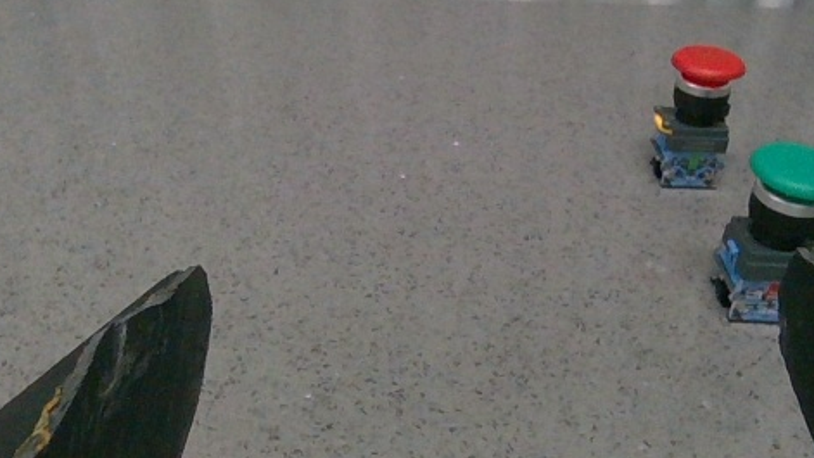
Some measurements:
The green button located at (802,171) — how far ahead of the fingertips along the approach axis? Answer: 154 millimetres
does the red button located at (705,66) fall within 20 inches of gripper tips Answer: yep
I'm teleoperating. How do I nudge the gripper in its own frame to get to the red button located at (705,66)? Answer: 140 millimetres to the right; 81 millimetres down; 252 millimetres forward
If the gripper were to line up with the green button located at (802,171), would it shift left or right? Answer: right
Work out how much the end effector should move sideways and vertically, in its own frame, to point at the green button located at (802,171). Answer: 145 millimetres to the right; 84 millimetres down
